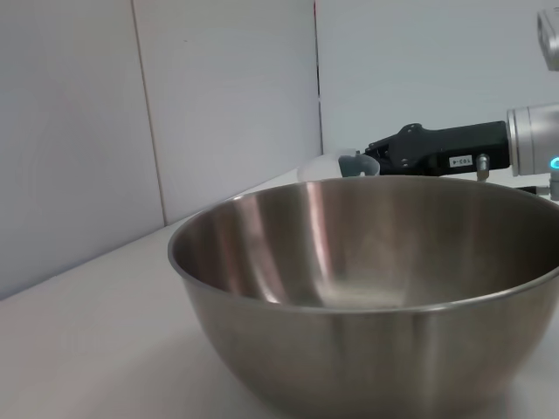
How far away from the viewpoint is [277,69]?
0.790 m

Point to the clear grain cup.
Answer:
(340,167)

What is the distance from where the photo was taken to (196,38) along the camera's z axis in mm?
642

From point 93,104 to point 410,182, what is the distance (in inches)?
12.68

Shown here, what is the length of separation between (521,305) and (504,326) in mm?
11

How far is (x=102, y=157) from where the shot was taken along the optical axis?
21.49 inches

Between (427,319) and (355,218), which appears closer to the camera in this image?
(427,319)

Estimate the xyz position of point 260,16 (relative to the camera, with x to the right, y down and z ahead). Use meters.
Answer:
(-0.018, -0.273, 0.744)

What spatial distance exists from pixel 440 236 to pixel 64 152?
0.351m

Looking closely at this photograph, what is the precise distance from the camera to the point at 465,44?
29.90 inches

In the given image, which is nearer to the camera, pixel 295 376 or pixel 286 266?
pixel 295 376

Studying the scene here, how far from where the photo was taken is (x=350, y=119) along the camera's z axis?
889 millimetres

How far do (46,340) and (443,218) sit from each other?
0.978 ft

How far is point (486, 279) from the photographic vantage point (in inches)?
13.33

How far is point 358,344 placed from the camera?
0.216 metres

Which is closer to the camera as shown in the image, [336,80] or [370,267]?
[370,267]

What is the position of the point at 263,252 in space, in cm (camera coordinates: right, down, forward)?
(-0.8, 3.0, 39.1)

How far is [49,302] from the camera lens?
45.5cm
